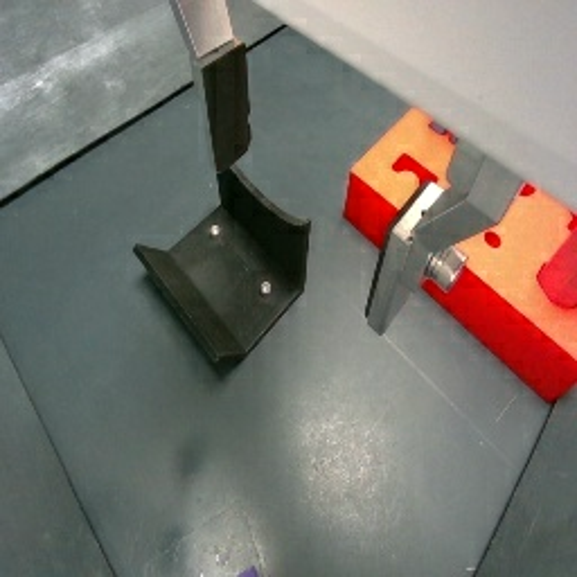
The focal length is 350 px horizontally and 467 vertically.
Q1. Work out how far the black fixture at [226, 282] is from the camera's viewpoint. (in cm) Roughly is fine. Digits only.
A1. 34

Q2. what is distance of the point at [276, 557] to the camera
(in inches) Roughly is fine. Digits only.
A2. 10

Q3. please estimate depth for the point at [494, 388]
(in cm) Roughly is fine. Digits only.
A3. 30

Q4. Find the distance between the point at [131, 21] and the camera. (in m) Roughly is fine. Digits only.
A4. 0.44

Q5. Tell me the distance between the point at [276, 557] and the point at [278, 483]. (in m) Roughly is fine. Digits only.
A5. 0.04

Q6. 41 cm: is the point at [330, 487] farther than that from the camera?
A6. No

